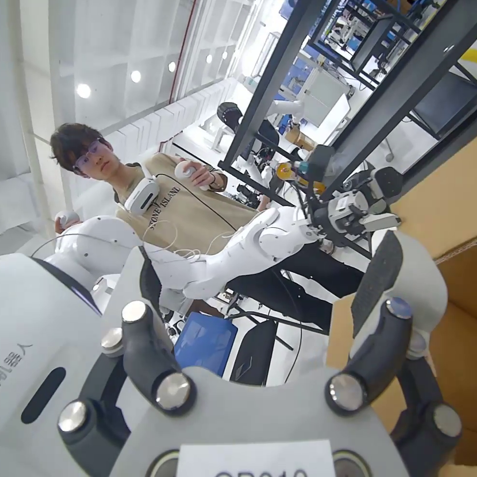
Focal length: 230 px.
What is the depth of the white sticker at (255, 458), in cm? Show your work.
Real span ~ 3.2 cm
Opposite edges: (178, 458), (332, 458)
Span in pixels = 332 - 178 = 154 px
Distance from the camera = focal length * real span / span in pixels = 230 * 3.2 / 154 = 4.8 cm
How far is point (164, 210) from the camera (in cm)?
90.9
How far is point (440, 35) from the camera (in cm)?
54.3
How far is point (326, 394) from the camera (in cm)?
5.7
